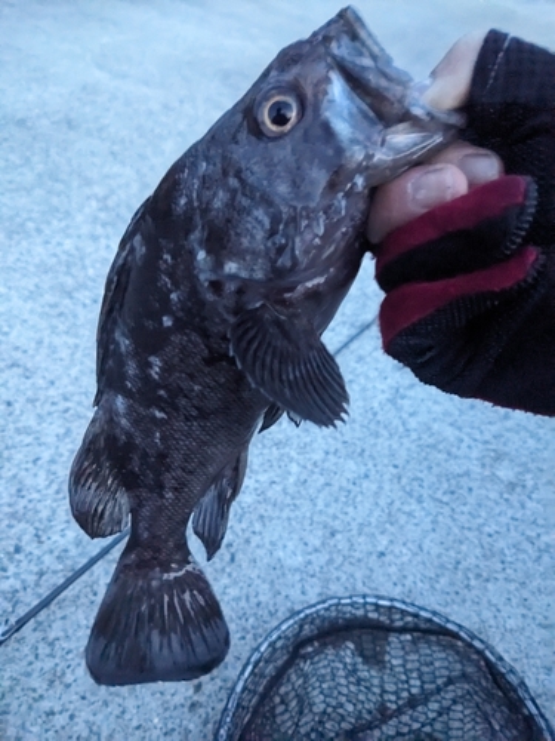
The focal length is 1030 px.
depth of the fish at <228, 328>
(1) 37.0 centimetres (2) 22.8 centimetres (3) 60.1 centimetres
(1)
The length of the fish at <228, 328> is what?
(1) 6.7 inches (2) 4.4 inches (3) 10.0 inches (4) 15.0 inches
(3)
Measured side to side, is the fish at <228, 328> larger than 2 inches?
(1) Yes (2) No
(1)
